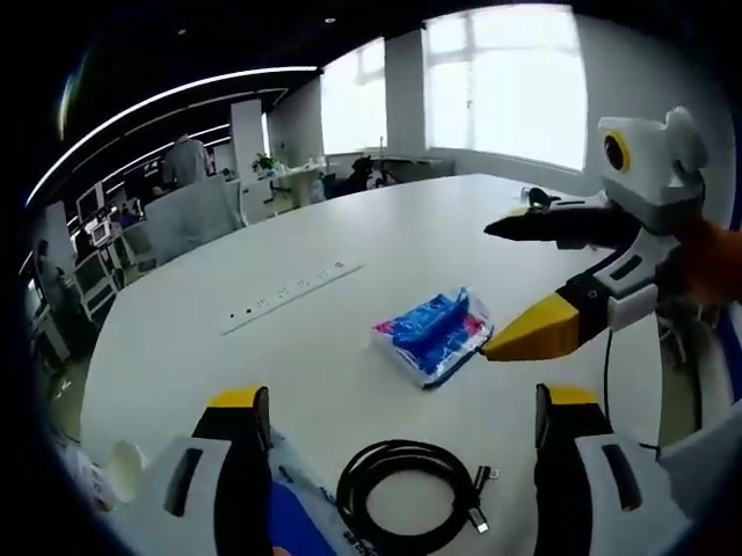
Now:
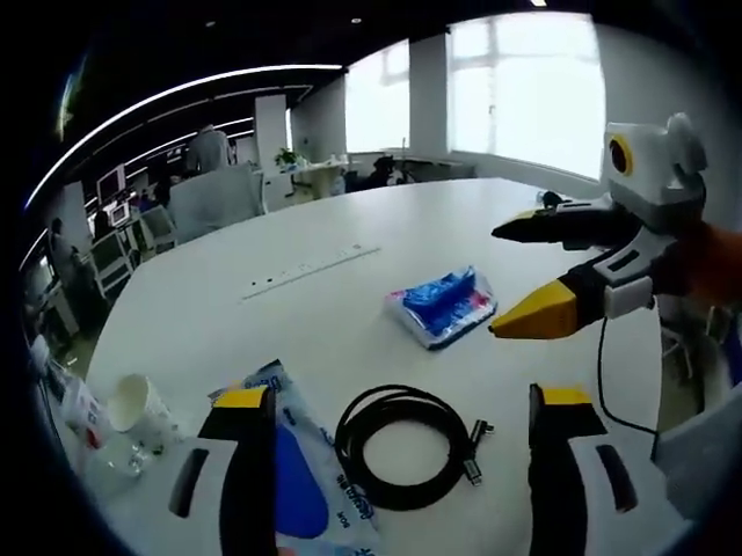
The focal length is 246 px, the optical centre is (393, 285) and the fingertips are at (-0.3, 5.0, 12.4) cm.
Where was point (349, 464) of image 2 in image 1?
[353, 520]
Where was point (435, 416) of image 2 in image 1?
[438, 465]
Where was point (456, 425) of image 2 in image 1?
[460, 474]
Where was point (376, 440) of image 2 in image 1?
[379, 491]
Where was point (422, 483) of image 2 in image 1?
[427, 532]
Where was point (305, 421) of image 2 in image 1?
[303, 480]
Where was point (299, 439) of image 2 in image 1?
[299, 496]
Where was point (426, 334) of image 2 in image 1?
[419, 373]
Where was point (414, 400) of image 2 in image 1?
[416, 449]
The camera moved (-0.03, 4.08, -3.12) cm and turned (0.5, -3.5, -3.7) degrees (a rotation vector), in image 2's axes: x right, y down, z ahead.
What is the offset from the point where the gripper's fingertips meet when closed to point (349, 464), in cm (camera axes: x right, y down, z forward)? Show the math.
Same point in image 1: (353, 520)
Lens distortion: too large to triangulate
Depth by eye ≈ 14.9 cm
Right of the camera ≈ -3.4 cm
Down from the camera ≈ 13.7 cm
Offset = (right, down, depth) - fingertips = (-3.4, 13.7, 14.9) - (-0.3, 5.0, 12.4) = (-3.1, 8.7, 2.5) cm
Would closing now pinch that exact spot? no
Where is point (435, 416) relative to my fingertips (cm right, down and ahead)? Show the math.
Same point in image 1: (438, 465)
Lens distortion: too large to triangulate
Depth by eye ≈ 19.0 cm
Right of the camera ≈ 3.6 cm
Down from the camera ≈ 11.4 cm
Offset = (right, down, depth) - fingertips = (3.6, 11.4, 19.0) - (-0.3, 5.0, 12.4) = (3.9, 6.4, 6.6) cm
Would closing now pinch that exact spot? no
